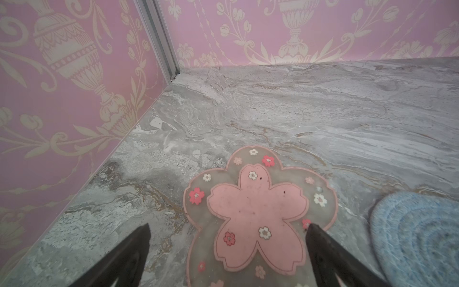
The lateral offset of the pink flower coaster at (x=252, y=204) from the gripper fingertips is 2.7 cm to the right.
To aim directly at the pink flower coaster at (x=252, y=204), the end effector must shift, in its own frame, down.
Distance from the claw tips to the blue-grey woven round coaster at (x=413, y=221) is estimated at 15.9 cm.
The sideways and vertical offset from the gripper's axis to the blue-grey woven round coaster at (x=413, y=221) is 15.5 cm to the right and 2.8 cm down.
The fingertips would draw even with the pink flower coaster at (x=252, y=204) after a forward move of 5.8 cm.
